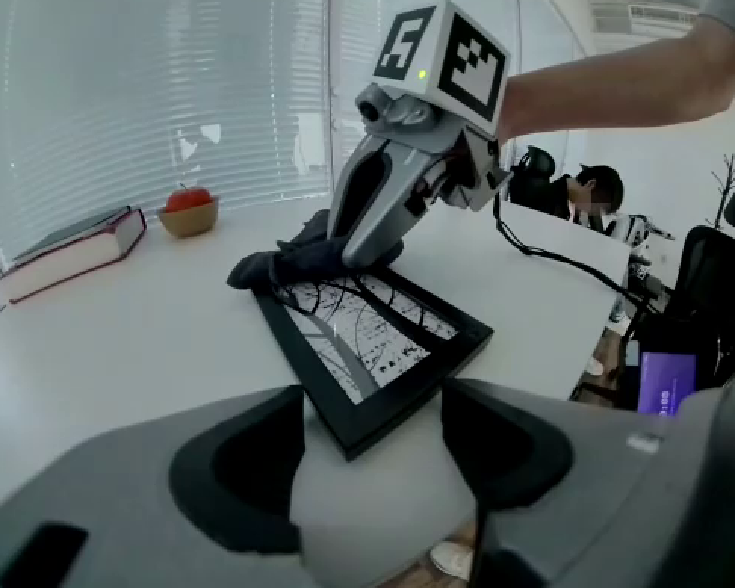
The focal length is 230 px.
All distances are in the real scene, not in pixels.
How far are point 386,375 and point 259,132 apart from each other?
2.080ft

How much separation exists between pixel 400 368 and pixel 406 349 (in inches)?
0.55

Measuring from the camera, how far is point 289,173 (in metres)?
0.553

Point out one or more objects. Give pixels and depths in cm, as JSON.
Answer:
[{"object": "cloth", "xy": [286, 260], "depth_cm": 17.0}]

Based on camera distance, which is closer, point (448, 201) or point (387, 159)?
point (387, 159)

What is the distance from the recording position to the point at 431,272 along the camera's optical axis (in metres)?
0.225

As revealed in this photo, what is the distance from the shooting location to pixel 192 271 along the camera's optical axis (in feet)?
0.745

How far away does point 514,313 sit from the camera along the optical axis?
170 millimetres

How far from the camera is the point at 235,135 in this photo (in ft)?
1.432

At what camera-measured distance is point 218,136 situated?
16.46 inches

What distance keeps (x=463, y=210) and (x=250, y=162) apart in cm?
53.3

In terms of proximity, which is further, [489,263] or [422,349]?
[489,263]

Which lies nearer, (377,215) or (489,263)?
(377,215)

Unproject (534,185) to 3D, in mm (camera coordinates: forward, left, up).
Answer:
(1004, -920, 582)

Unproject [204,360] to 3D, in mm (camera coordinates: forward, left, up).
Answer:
(129, 106, -45)

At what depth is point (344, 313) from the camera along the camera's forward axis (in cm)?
15.9

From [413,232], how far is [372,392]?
270 mm

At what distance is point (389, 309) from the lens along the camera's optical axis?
164 mm
